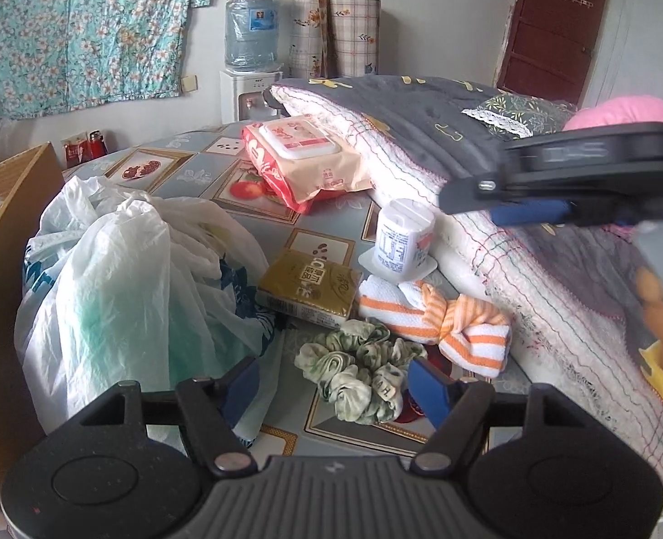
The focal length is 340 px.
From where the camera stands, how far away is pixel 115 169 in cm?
47.0

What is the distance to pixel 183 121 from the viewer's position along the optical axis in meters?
1.633

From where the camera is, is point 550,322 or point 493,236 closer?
point 550,322

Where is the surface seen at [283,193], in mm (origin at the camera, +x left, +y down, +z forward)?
(55, -88, 386)

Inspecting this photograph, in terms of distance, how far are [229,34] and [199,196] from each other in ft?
4.594

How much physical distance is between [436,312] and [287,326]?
0.392 feet

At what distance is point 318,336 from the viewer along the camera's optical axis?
26.2 centimetres

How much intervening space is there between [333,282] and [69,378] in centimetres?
20.3

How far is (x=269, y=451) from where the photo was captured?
19.9cm

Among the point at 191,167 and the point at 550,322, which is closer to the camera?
the point at 550,322

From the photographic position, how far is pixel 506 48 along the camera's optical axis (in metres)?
2.099

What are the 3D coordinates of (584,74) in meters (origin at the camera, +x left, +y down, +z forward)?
(-1.750, -1.397, 1.608)

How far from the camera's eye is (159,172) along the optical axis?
45.7cm

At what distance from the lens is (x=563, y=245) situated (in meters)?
0.328

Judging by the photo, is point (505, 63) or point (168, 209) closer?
point (168, 209)

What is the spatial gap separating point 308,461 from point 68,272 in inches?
6.93

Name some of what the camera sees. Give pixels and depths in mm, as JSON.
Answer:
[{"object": "green-and-white ruffled fabric scrunchie", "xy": [361, 374], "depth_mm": 218}, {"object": "orange-and-white striped knotted cloth", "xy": [440, 321], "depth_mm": 248}, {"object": "patterned tabletop", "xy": [326, 240], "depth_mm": 359}]

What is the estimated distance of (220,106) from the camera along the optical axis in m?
1.675
